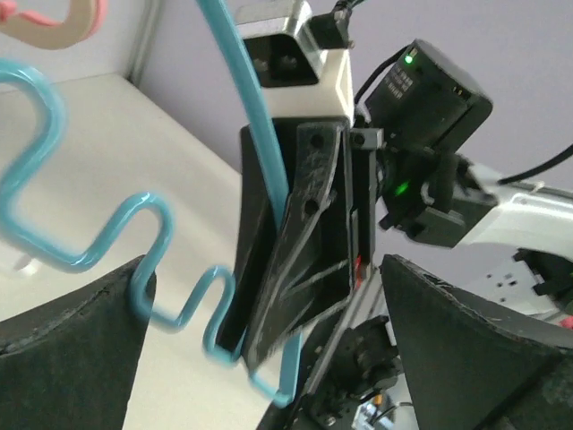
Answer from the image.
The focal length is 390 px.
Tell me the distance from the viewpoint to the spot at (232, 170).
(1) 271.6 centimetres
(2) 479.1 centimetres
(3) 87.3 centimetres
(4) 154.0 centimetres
(3)
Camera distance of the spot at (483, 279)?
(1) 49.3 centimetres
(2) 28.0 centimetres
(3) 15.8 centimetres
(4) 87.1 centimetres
(1)
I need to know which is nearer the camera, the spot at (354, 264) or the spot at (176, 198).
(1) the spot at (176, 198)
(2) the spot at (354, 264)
(2)
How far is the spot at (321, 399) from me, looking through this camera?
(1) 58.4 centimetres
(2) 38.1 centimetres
(1)
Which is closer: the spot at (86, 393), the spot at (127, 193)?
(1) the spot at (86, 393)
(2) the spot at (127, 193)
(1)
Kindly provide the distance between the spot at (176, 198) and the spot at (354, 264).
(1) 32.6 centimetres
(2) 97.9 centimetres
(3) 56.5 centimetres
(3)
